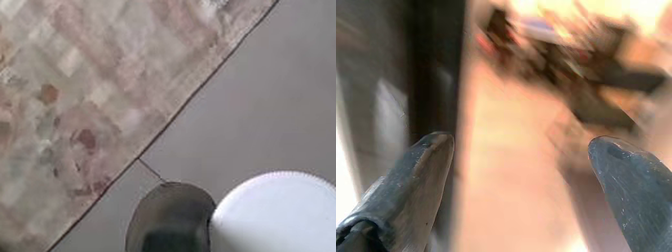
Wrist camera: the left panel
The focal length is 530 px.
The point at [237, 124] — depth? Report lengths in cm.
approximately 62.7 centimetres
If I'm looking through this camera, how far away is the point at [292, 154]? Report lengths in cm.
approximately 61.0 centimetres
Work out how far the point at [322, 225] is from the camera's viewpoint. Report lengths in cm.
approximately 7.7 centimetres
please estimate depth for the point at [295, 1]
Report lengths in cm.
approximately 60.3 centimetres
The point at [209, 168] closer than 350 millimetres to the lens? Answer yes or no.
no
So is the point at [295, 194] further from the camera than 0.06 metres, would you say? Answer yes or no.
yes
